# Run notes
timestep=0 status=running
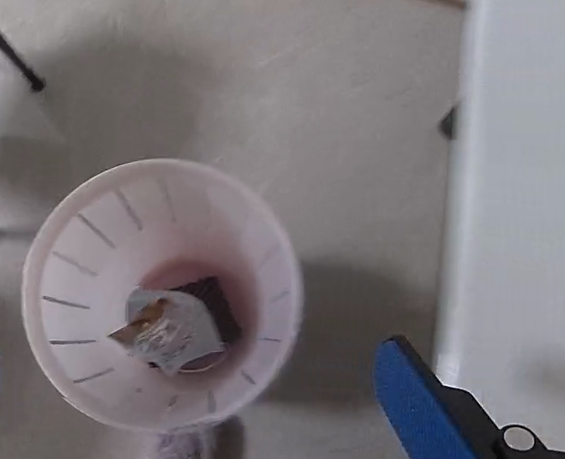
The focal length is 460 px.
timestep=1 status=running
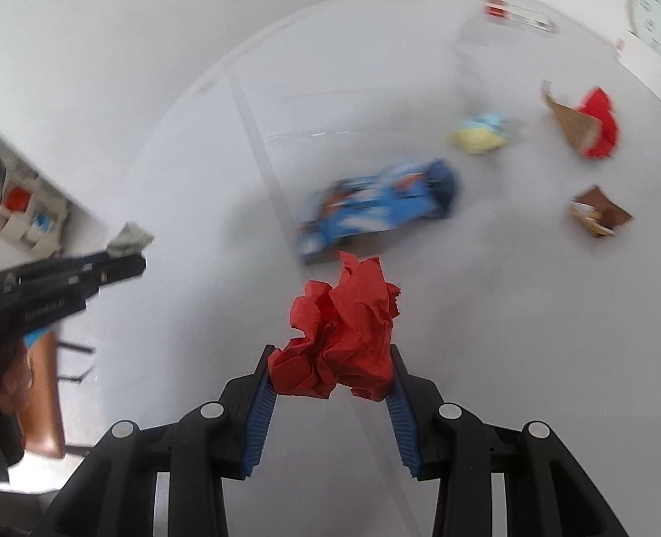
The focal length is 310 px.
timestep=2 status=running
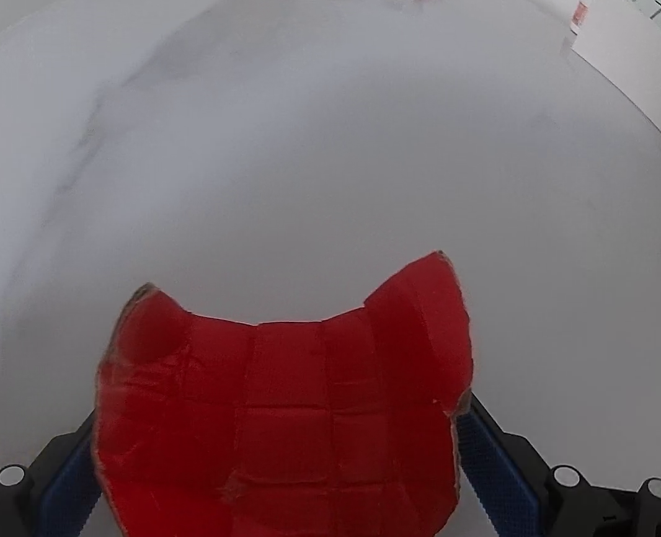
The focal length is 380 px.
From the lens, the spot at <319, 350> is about 0.109 m away.
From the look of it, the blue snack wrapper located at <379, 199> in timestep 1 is 0.191 m from the camera.
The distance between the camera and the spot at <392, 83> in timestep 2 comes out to 0.199 m.
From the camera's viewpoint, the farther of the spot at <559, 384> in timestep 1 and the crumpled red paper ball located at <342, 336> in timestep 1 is the spot at <559, 384> in timestep 1.
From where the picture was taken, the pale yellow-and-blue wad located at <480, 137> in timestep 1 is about 0.217 m away.
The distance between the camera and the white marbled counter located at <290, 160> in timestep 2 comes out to 0.164 m.
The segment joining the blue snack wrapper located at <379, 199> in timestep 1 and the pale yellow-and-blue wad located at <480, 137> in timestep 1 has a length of 0.119 m.
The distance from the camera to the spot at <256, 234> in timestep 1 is 0.243 m.
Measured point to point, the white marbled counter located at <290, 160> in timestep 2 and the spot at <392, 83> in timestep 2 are 0.086 m apart.
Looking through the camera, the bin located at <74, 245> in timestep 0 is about 0.429 m away.
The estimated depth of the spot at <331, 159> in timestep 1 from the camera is 0.260 m.
